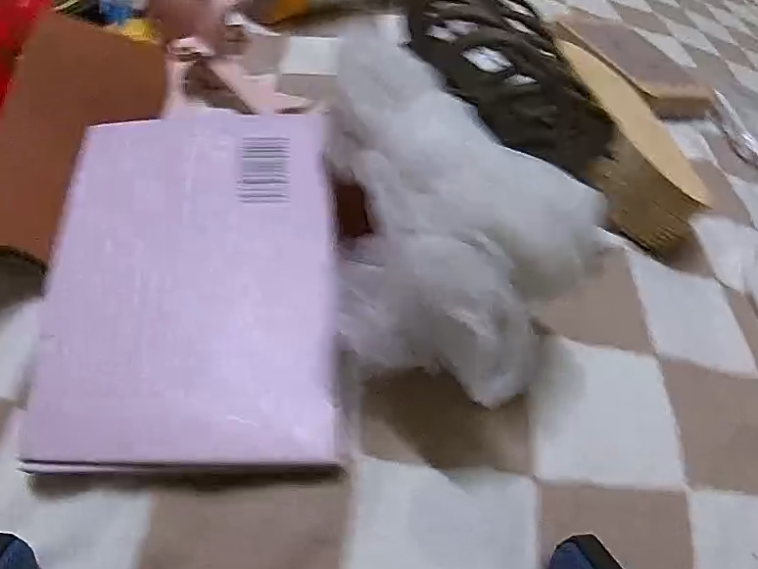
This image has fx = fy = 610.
Verify: width of the pink booklet at pixel <189, 296> > 2 inches?
=> Yes.
How far back from the lens is the pink booklet at pixel <189, 296>?
=> The depth is 5.0 inches.
